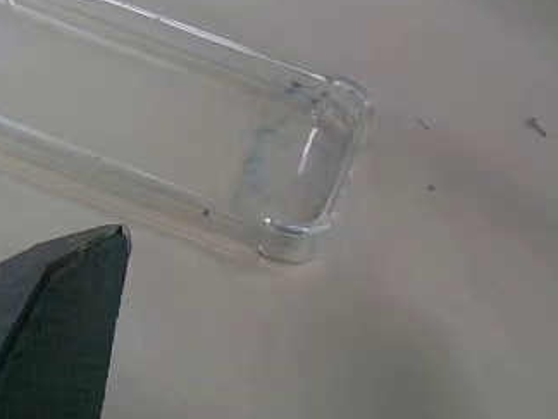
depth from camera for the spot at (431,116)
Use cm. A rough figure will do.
Its depth is about 18cm.

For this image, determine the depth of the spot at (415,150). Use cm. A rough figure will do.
The spot at (415,150) sits about 17cm away.

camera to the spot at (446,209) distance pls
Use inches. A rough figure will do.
The camera is 6in from the spot at (446,209).

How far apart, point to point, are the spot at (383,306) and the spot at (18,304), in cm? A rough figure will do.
About 8cm, straight-line.

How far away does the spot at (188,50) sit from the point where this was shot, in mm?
Close to 177mm.

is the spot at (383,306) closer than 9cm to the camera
nope

